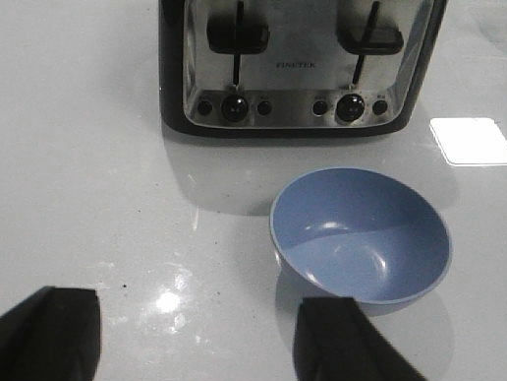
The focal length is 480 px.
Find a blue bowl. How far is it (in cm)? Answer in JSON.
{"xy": [356, 235], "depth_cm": 42.5}
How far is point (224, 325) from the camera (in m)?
0.376
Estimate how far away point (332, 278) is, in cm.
40.2
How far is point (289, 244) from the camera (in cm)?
41.3
